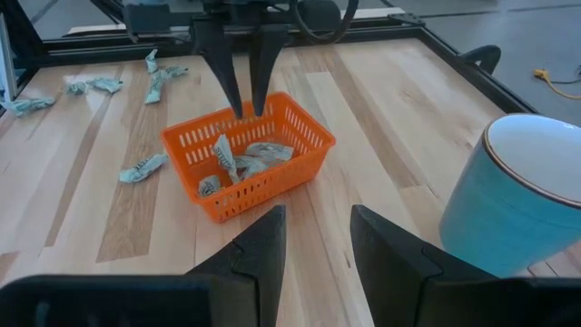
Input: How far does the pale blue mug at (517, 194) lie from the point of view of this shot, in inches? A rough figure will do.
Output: About 7 in
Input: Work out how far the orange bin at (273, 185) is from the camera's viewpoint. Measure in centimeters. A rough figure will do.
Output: About 29 cm
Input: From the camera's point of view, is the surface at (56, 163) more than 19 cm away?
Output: Yes
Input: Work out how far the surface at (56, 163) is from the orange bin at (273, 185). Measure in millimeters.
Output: About 269 mm
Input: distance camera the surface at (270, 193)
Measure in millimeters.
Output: About 303 mm
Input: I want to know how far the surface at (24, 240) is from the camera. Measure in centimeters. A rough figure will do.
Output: About 28 cm
